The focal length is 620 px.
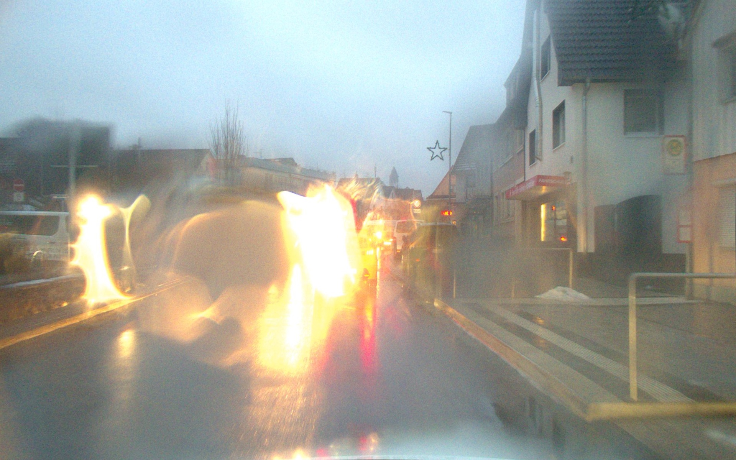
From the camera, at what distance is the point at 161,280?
1861 cm

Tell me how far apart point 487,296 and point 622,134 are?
724 cm

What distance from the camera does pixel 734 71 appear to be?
1205cm

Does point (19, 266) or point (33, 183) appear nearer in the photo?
point (19, 266)

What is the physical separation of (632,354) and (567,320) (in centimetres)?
260

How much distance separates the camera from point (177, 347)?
809 cm

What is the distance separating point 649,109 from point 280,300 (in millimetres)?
12658

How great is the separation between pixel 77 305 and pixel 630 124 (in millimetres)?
15721

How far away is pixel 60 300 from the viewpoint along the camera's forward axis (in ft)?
36.7

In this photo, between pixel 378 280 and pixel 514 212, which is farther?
pixel 514 212

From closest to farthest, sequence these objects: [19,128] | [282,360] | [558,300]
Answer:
[282,360]
[558,300]
[19,128]

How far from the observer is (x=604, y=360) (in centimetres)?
660

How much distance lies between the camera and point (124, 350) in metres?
7.81

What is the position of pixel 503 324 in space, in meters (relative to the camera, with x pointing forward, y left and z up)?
(9.08, -1.89, -1.37)

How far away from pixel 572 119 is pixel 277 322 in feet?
41.0

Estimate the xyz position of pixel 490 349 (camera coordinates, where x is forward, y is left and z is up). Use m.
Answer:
(8.26, -1.56, -1.57)

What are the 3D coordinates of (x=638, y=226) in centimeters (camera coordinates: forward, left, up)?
(1721, -735, -1)

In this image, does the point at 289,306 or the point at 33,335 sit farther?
the point at 289,306

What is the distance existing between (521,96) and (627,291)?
13.0 m

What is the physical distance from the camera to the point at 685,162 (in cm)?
1265

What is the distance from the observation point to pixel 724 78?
1205 centimetres

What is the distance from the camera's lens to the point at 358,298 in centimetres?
1626

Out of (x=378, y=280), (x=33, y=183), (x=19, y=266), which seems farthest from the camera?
(x=33, y=183)
